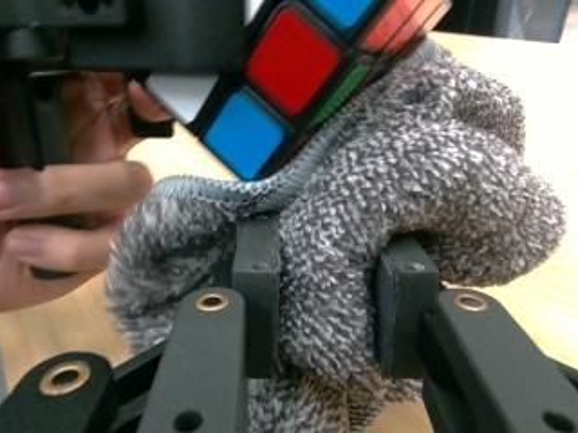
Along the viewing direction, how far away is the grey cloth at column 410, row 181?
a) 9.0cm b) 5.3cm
a
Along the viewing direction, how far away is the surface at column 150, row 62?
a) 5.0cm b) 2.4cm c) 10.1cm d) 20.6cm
c
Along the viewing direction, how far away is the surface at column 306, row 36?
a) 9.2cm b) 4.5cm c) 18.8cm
a
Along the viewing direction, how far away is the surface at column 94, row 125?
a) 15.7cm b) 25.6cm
a
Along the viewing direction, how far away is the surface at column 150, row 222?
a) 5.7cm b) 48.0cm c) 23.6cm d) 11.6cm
d
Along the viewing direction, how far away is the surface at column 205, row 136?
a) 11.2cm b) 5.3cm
a
